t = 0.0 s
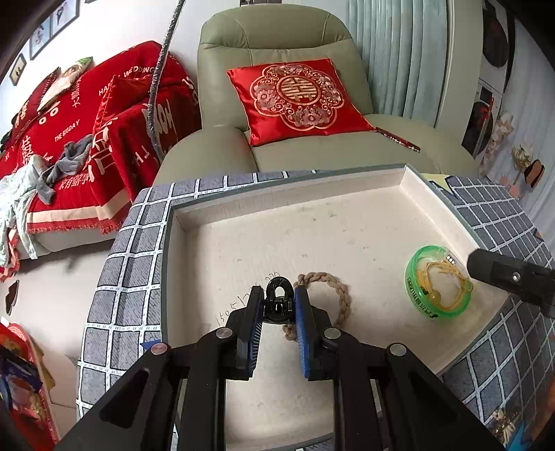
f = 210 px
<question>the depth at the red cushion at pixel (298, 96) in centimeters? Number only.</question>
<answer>56.9</answer>
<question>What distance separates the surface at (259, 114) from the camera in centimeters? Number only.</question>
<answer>57.3</answer>
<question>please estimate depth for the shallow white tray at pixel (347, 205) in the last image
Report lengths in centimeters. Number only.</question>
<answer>23.0</answer>
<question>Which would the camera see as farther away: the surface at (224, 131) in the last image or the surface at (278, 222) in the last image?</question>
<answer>surface at (224, 131) in the last image</answer>
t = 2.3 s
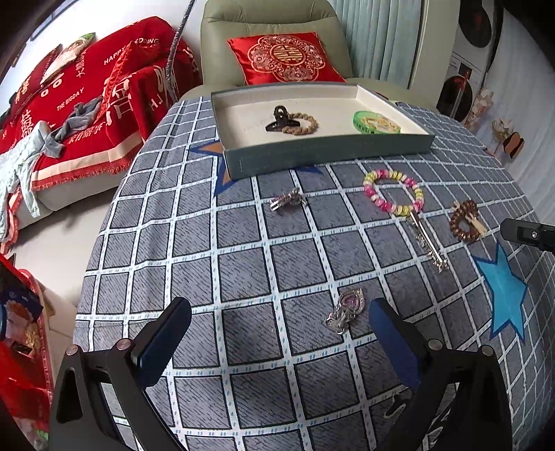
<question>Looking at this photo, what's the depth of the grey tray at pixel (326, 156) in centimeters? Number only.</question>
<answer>20.8</answer>
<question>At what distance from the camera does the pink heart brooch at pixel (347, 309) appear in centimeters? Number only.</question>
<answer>12.7</answer>
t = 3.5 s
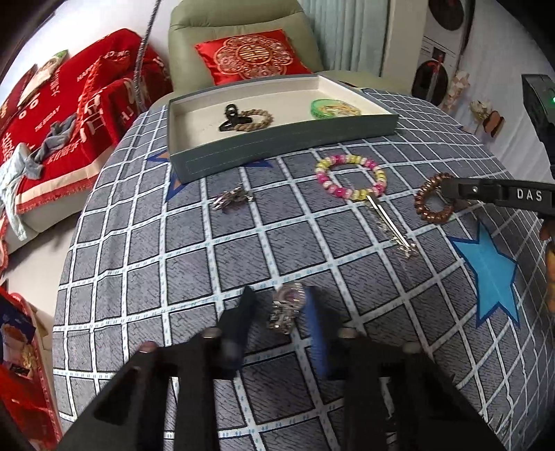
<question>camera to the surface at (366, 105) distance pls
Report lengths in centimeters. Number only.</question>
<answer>27.3</answer>
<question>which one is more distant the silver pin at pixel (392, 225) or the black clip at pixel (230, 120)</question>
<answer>black clip</answer>
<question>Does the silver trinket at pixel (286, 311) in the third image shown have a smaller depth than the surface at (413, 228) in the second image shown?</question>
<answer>yep</answer>
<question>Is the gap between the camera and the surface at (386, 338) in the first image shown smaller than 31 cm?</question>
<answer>yep</answer>
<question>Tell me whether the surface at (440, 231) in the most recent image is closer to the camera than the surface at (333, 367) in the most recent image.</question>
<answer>nope</answer>
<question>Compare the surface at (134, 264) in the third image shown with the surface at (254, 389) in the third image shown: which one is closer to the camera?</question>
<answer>surface at (254, 389) in the third image shown</answer>
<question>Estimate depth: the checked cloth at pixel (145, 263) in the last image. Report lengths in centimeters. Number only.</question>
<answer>14.2</answer>
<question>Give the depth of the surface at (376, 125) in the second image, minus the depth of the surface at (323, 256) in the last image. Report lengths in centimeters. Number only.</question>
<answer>12.1</answer>
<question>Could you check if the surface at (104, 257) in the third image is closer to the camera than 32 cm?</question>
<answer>yep</answer>
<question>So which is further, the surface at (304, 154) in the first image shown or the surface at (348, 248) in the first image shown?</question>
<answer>surface at (304, 154) in the first image shown</answer>
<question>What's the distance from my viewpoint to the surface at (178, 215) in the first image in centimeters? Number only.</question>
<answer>19.8</answer>
